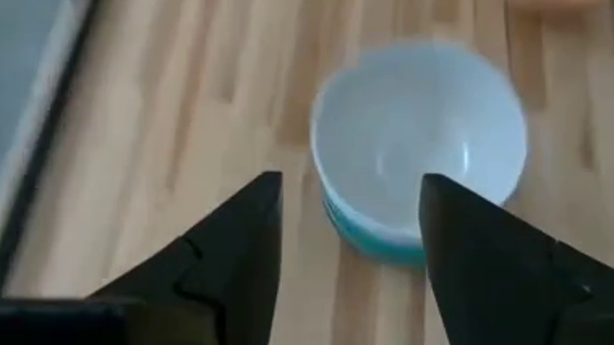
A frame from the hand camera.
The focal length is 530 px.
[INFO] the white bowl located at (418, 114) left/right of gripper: Right
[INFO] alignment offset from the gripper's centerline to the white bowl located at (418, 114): Right 7.6 cm, down 9.8 cm
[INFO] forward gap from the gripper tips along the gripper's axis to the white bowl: 31.1 cm
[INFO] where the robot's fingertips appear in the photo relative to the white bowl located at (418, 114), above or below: Below
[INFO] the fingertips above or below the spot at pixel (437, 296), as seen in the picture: Above
